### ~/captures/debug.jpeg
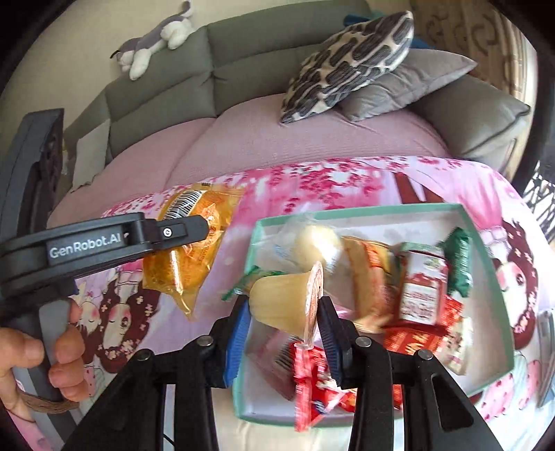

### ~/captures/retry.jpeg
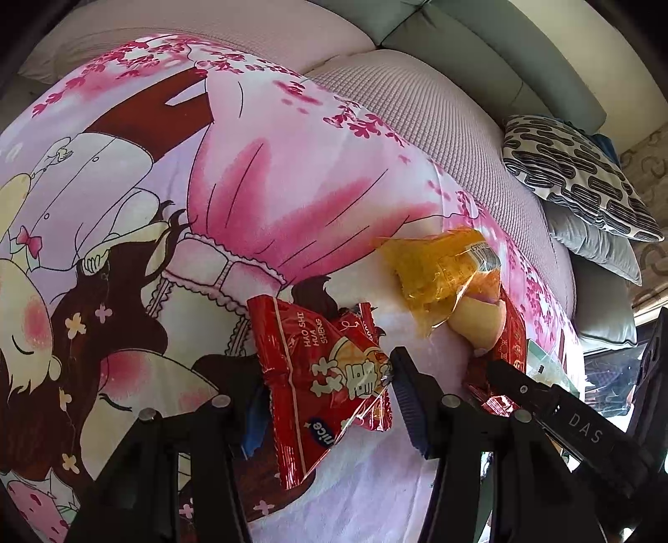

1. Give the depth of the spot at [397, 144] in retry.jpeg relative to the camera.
216 mm
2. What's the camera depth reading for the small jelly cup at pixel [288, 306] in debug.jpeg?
111 mm
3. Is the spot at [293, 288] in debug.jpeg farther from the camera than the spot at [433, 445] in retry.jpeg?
yes
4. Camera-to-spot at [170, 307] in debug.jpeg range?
255 mm
